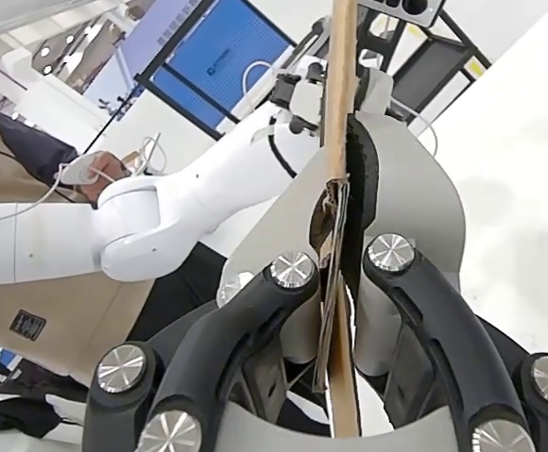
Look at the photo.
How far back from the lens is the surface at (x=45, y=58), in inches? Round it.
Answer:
Close to 200 in.
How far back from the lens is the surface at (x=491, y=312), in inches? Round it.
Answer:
Close to 17 in.
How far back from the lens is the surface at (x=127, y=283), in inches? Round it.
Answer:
Close to 33 in.
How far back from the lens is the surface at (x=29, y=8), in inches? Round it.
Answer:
Close to 198 in.
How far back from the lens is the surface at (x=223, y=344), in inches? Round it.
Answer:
Close to 3 in.
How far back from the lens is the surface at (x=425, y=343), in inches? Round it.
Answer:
Close to 3 in.
